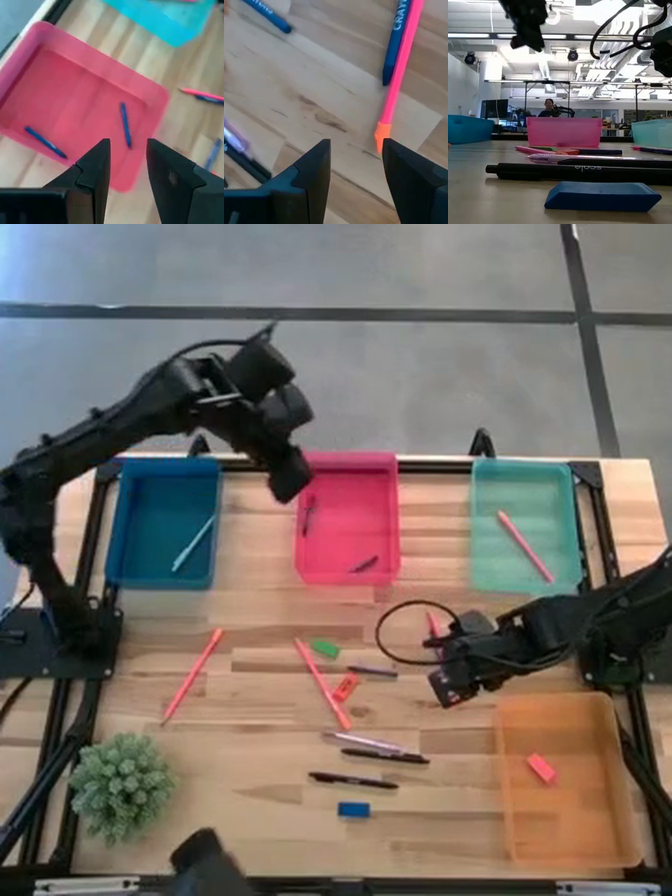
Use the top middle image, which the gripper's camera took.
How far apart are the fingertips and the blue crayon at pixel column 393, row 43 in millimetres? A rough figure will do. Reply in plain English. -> Distance from the fingertips to the blue crayon at pixel column 393, row 43: 79 mm.
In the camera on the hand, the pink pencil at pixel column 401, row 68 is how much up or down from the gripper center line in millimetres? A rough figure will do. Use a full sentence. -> In the wrist view, the vertical jog that puts the tool tip in line with the pink pencil at pixel column 401, row 68 is 34 mm up.
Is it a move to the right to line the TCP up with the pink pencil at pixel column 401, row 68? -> Yep.
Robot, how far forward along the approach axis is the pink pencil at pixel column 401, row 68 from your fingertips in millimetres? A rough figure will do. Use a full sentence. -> In the gripper's forward direction, the gap from the tips to the pink pencil at pixel column 401, row 68 measures 51 mm.
